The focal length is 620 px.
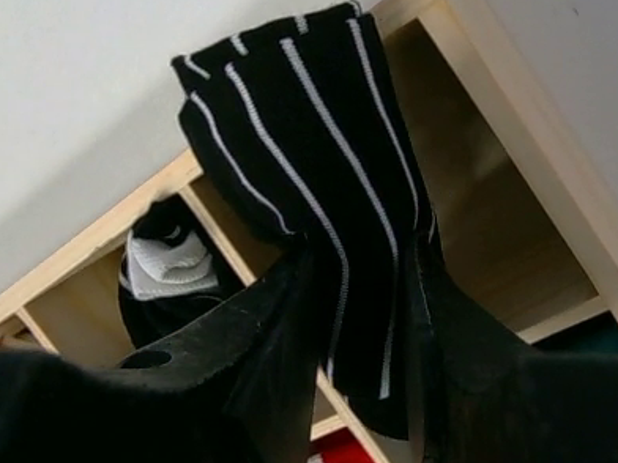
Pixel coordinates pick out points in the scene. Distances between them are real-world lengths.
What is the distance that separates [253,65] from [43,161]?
144mm

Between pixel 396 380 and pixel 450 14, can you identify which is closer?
pixel 450 14

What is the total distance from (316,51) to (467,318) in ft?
0.19

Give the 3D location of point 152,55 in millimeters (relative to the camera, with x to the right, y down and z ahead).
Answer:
(-50, -57, 202)

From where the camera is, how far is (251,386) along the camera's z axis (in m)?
0.08

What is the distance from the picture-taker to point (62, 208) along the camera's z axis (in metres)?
0.24

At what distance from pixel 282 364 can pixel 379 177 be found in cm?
4.5

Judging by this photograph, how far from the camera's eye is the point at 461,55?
11.7 cm

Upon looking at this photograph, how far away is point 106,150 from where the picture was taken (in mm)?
223

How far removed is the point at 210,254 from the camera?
0.16 meters

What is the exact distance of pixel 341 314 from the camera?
0.435 ft

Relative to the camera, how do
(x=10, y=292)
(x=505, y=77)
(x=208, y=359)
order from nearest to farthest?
1. (x=208, y=359)
2. (x=505, y=77)
3. (x=10, y=292)

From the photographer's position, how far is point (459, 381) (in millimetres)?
67

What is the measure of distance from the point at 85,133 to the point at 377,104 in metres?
0.14

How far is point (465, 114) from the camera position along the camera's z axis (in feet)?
0.54

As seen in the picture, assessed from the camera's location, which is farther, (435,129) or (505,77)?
(435,129)

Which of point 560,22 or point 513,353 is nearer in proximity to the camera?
point 513,353

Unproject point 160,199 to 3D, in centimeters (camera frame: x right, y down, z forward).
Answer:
(-3.6, -0.8, 15.6)

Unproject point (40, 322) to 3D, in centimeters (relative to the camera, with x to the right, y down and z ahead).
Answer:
(-7.8, 2.6, 19.5)

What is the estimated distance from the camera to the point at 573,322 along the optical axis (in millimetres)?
131

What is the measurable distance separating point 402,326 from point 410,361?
0.048 ft

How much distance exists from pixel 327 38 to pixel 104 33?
11.6 cm

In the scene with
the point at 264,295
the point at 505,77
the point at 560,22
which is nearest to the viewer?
the point at 264,295
